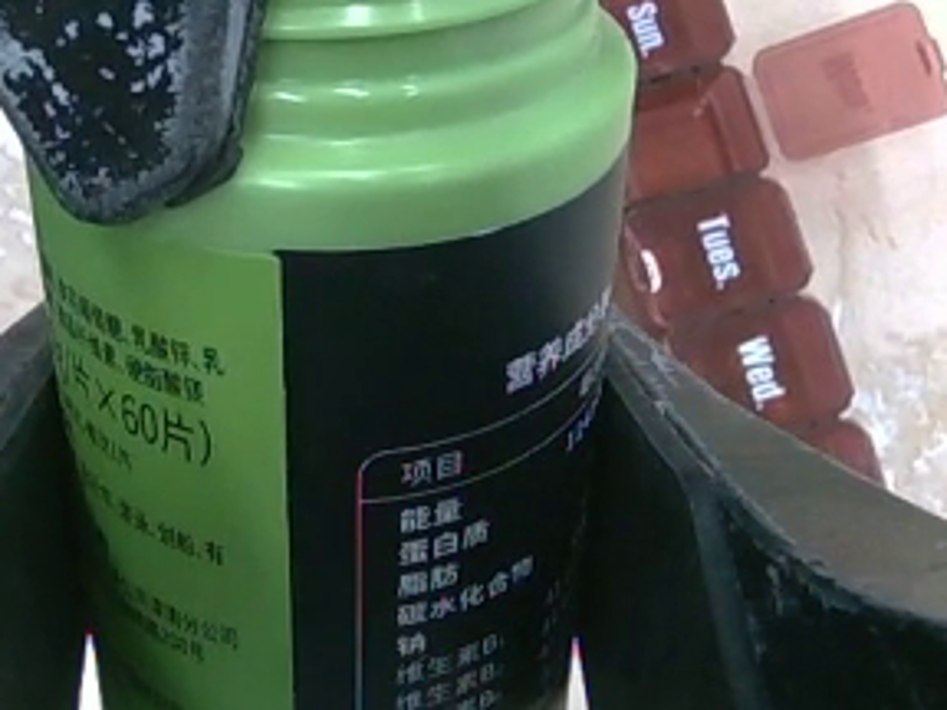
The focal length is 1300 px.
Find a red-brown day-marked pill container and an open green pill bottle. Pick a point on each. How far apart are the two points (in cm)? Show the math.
Red-brown day-marked pill container: pixel (718, 228), depth ≈ 29.6 cm
Open green pill bottle: pixel (323, 442), depth ≈ 9.5 cm
Gap in the image plane ≈ 8.7 cm
Depth gap = 29.6 - 9.5 = 20.1 cm
Straight-line distance = sqrt(gap in the image plane^2 + depth gap^2) = sqrt(8.7^2 + 20.1^2) = 21.9 cm
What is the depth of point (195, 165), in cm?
8.3
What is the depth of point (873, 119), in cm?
29.2
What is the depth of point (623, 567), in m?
0.11
